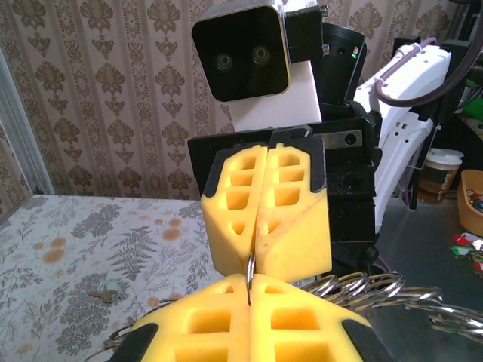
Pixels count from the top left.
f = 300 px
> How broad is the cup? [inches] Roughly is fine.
3
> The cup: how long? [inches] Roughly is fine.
6
